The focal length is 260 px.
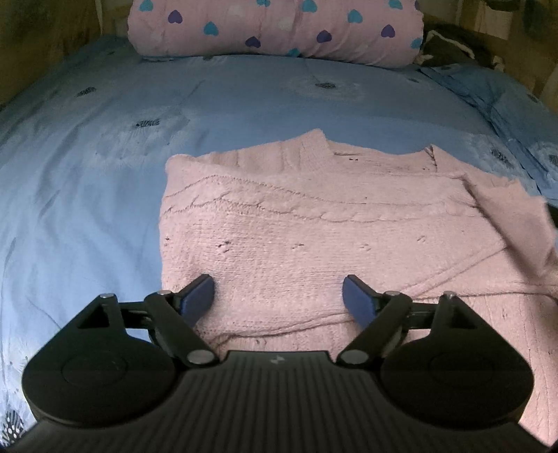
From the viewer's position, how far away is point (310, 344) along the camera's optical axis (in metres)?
0.141

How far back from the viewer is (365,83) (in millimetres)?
507

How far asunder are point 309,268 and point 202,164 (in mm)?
118

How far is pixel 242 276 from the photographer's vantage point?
0.515 ft

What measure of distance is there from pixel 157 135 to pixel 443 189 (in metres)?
0.354

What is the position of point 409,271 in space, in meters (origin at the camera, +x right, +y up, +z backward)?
(0.090, -0.036, -0.167)

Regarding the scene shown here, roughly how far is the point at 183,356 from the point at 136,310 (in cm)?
4.0

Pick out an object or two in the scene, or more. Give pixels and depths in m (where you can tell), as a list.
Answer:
- blue bed sheet (87, 167): 0.260 m
- sleeve (515, 219)
- heart-print pillow (272, 31): 0.548 m
- pink knit sweater (314, 223)

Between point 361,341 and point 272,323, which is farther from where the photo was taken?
point 272,323

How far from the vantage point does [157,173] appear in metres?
0.260

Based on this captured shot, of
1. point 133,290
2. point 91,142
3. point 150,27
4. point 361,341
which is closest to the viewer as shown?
point 361,341

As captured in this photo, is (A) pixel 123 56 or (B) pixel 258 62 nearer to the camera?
(B) pixel 258 62

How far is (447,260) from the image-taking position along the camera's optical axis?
17.4cm

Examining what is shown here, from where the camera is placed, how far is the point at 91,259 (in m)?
0.177

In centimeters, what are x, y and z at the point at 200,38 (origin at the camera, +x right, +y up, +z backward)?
(-21.6, 48.0, -54.7)

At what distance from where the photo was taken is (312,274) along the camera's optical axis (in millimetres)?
163

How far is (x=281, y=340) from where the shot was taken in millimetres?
141

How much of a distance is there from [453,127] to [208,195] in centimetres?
48.0
